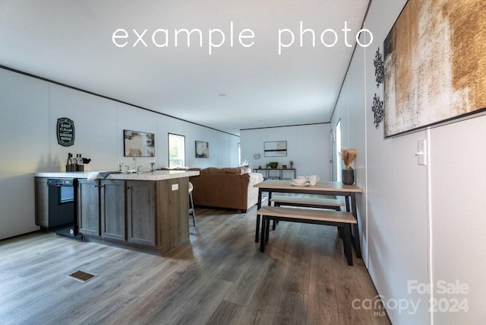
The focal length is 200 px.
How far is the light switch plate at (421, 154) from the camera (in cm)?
95.7
